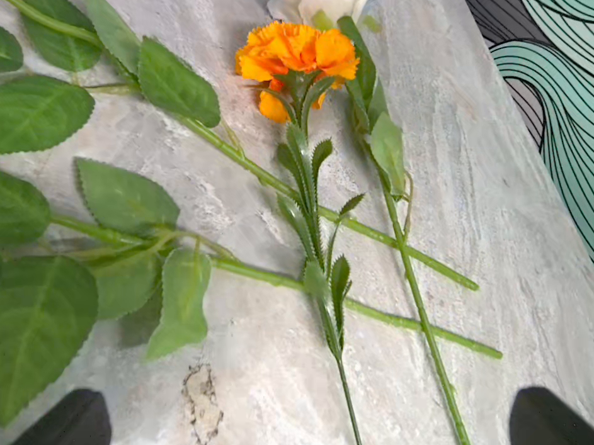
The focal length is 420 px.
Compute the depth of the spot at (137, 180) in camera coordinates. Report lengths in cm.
20.6

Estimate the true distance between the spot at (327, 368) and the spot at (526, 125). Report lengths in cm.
47.1

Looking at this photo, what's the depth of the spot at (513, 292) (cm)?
38.6

